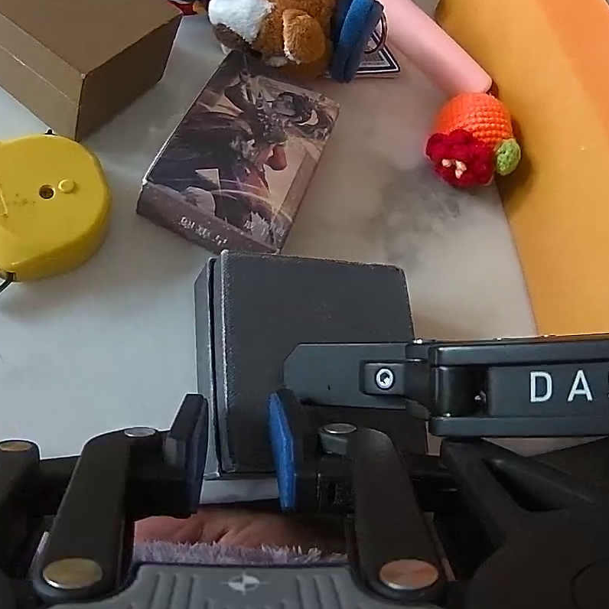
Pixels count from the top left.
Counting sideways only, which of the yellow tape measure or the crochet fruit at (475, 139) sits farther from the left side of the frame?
The crochet fruit.
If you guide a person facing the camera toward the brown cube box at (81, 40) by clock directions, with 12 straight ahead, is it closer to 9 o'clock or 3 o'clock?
3 o'clock.
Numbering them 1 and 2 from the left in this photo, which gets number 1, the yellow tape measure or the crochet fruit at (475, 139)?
The yellow tape measure.
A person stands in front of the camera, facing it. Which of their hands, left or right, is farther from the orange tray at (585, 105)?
Right.
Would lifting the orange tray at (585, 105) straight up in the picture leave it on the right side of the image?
Yes.
